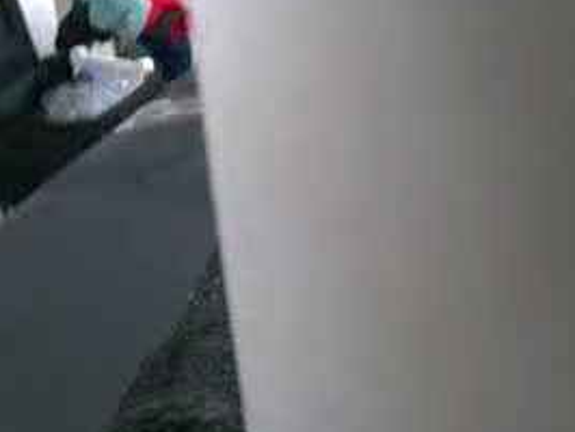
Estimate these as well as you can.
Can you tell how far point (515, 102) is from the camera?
44mm.

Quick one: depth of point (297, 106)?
50mm.

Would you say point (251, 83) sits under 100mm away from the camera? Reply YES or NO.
YES.

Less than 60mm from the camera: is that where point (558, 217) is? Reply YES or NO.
YES.

